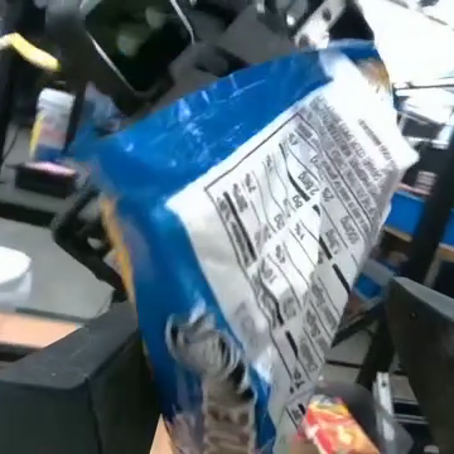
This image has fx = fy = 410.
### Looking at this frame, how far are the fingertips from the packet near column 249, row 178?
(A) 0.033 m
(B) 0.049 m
(B)

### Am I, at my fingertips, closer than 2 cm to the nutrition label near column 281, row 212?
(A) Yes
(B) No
(B)

